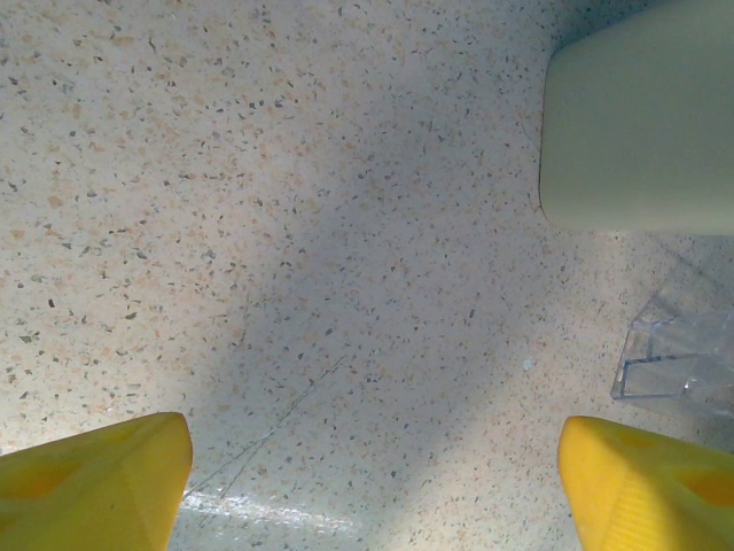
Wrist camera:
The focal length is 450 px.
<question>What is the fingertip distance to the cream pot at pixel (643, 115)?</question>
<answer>It's 9.0 in.</answer>
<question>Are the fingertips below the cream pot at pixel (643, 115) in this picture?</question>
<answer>Yes.</answer>
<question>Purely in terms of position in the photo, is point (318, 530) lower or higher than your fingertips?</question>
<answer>Point (318, 530) is lower in the photo.</answer>
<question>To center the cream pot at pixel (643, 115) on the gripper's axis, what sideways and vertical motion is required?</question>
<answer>The gripper should go 5.5 in to the right and 1.7 in up.</answer>
